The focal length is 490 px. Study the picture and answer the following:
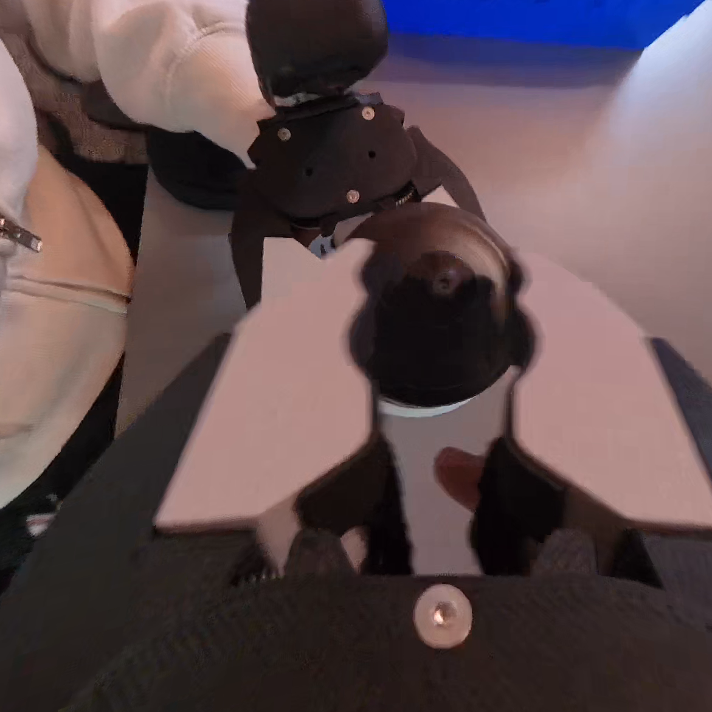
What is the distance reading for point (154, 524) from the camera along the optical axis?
7.2 centimetres

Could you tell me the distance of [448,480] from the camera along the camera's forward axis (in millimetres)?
352

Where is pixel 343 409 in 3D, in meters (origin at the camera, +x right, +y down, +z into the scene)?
(-0.001, 0.008, 0.082)

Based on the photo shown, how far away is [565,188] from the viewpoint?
373 millimetres

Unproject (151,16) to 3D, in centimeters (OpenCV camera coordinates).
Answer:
(-11.2, -19.0, 26.9)

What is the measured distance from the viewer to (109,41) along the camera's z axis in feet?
0.93

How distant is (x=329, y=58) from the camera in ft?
0.48

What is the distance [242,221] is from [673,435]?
0.644 feet

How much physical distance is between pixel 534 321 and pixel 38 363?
31.6 cm

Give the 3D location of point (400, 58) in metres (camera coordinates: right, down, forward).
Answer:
(0.038, -0.248, 0.372)

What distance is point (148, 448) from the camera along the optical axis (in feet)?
0.27

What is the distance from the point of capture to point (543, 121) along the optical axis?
37.6 cm

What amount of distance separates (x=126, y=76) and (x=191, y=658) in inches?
13.00

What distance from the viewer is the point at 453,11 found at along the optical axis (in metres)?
0.34

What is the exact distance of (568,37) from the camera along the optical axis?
367 mm
